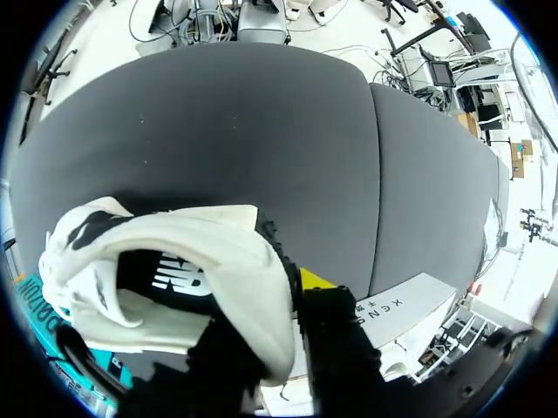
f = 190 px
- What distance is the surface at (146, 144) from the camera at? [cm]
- The surface at (146, 144) has a depth from the camera of 16 cm.
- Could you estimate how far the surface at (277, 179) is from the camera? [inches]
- From where the picture was taken, the surface at (277, 179) is about 8 in away.
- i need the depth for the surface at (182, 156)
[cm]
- From where the picture was taken, the surface at (182, 156) is about 18 cm away.
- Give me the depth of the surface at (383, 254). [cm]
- From the viewpoint of this photo, the surface at (383, 254) is 26 cm away.
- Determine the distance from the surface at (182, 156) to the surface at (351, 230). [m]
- As the crow flies, the surface at (182, 156) to the surface at (351, 230) is 0.23 m.
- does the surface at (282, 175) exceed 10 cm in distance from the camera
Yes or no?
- yes
